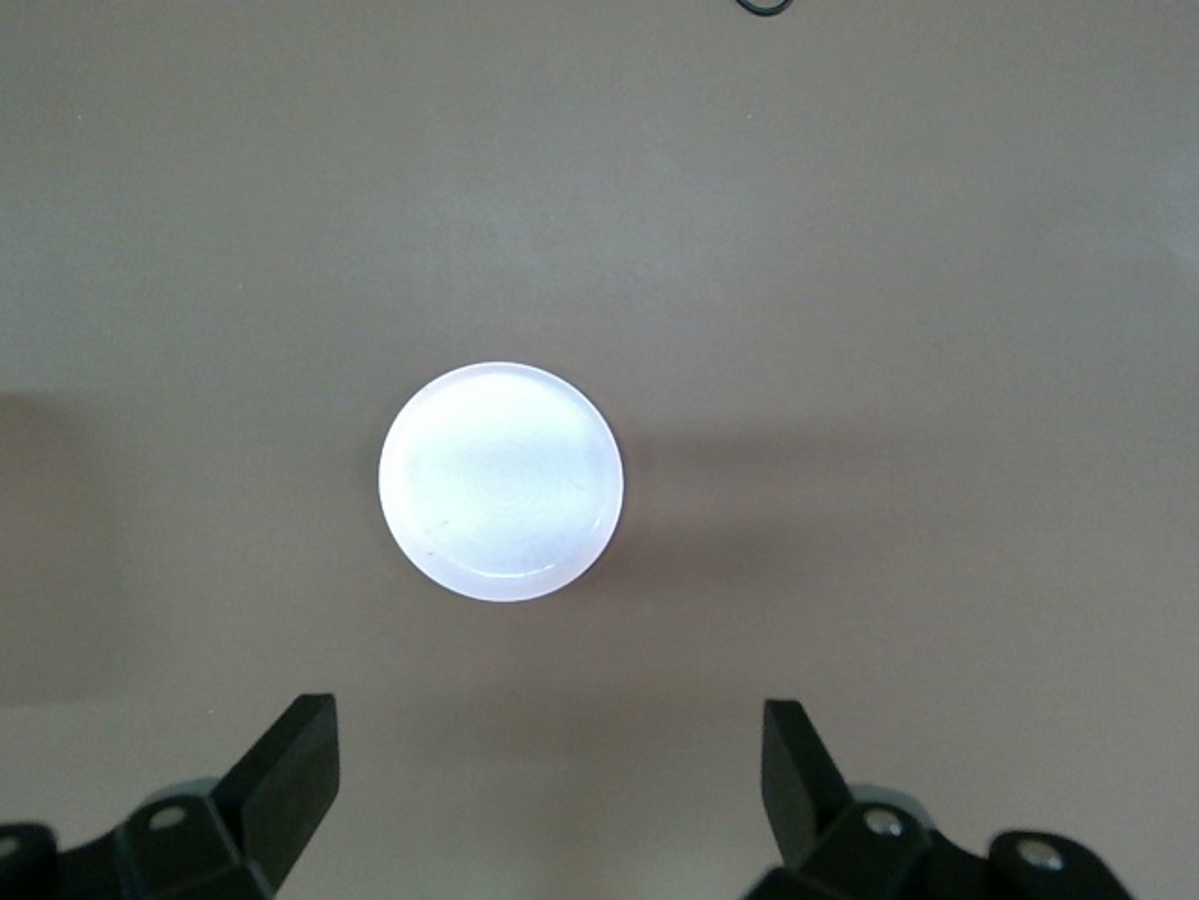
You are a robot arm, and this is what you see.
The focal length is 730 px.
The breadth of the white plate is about 0.183 m.
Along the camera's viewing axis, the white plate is 0.557 m out.
